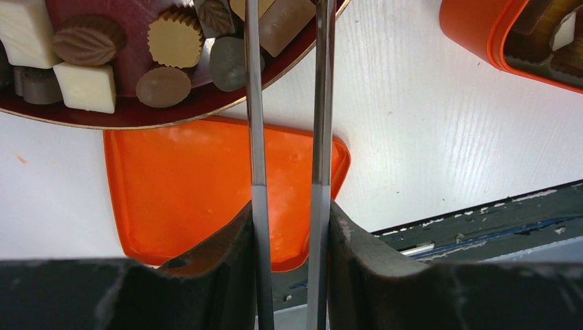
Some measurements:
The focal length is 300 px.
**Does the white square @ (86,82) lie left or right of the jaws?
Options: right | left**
left

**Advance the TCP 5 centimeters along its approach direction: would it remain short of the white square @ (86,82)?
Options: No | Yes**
Yes

